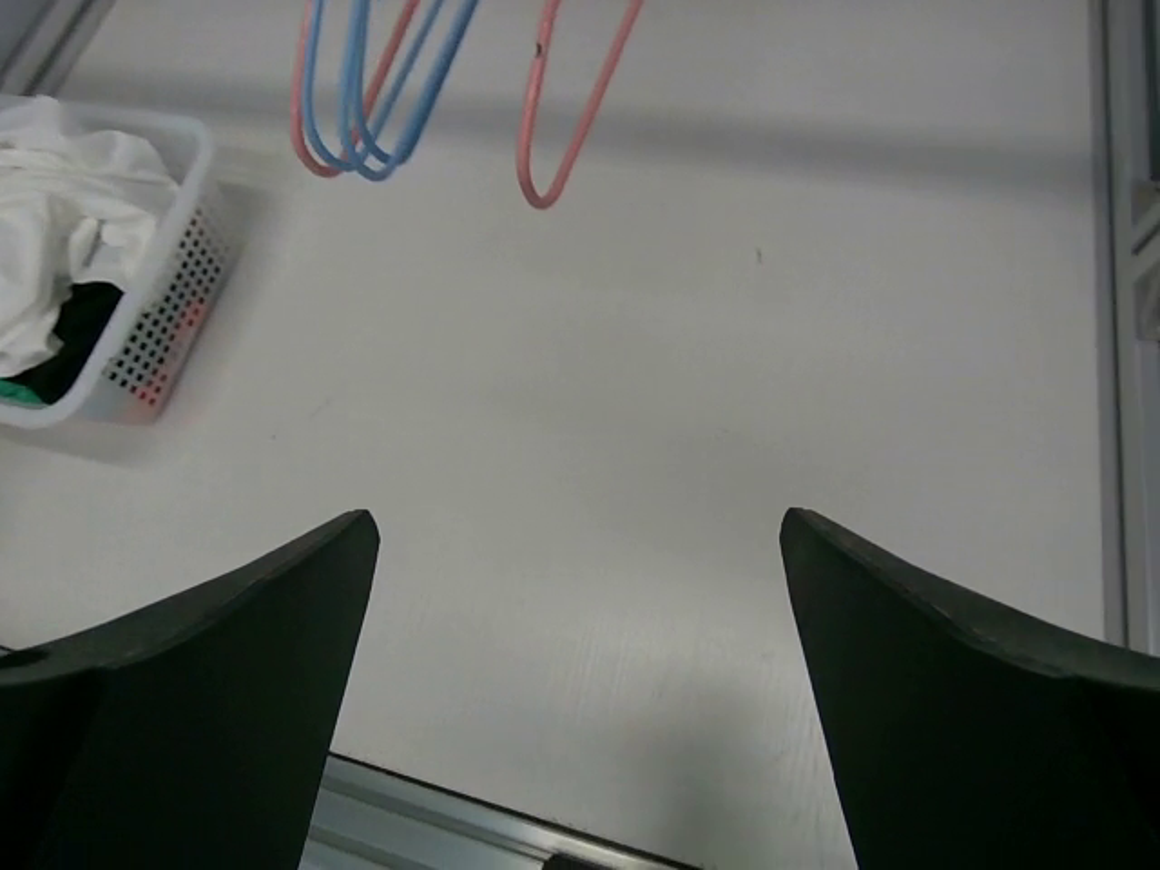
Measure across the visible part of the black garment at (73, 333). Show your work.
Physical size ≈ 9.7 cm
Edge pixels: (32, 393), (108, 284)
Size in pixels = √((108 − 32)² + (393 − 284)²) = 133 px
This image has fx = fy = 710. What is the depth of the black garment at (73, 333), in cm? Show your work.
Distance = focal length × physical size / size in pixels = 710 × 9.7 / 133 = 51.8 cm
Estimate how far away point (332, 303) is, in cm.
59.2
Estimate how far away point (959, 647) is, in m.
0.080
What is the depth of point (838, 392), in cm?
49.2
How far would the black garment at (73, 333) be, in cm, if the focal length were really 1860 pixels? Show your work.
Distance = focal length × physical size / size in pixels = 1860 × 9.7 / 133 = 135.7 cm
